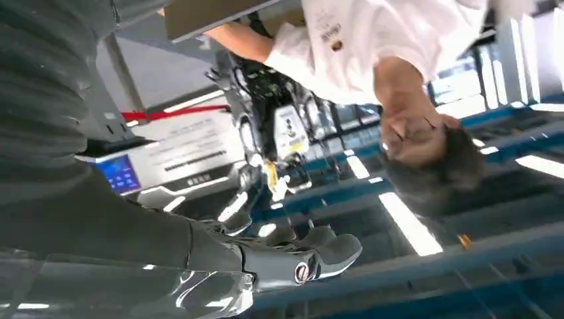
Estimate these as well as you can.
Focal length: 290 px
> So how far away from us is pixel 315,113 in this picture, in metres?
2.224m.
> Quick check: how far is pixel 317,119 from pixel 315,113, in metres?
0.054m.
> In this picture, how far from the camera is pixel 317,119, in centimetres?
222.1cm.
